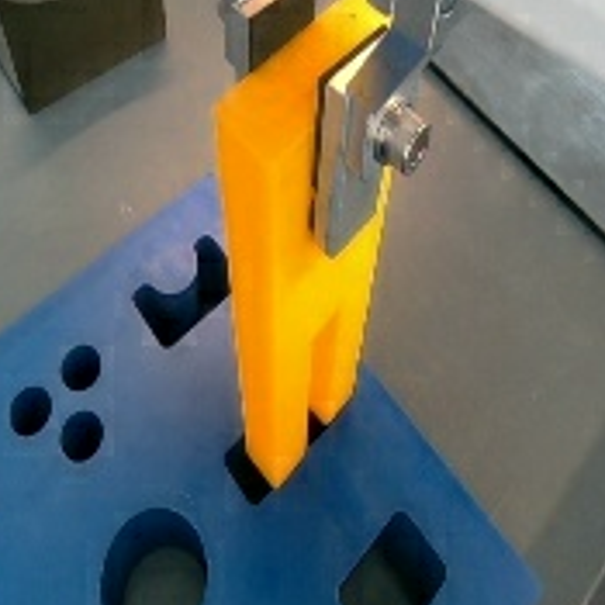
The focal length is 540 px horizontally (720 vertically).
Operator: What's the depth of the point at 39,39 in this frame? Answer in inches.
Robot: 14.0 inches
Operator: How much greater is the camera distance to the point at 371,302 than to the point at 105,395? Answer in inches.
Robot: 3.9 inches
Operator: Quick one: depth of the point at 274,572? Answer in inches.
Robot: 8.9 inches
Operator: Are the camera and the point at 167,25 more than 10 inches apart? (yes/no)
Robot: yes
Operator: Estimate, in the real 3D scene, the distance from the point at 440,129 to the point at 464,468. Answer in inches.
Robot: 8.0 inches
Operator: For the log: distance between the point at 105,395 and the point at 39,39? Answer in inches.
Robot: 8.5 inches
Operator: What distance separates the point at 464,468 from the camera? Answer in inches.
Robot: 12.2 inches
